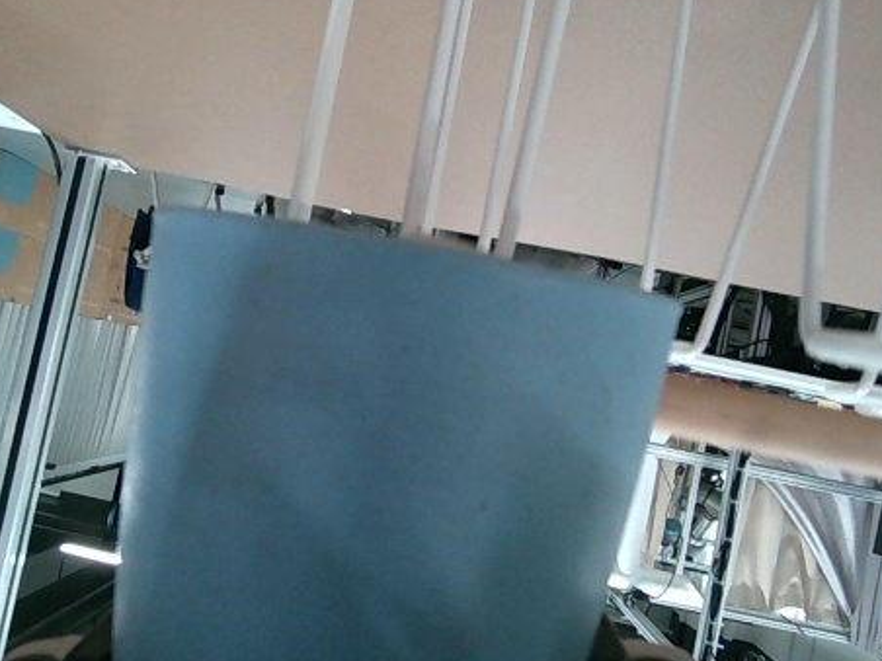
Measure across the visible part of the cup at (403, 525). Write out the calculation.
True span ≈ 6.9 cm
Edges: (126, 493), (616, 550)
Span in the image = √((616 − 126)² + (550 − 493)²) = 493 px
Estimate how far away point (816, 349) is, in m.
0.140
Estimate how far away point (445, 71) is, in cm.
36.1
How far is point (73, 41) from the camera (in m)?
0.515
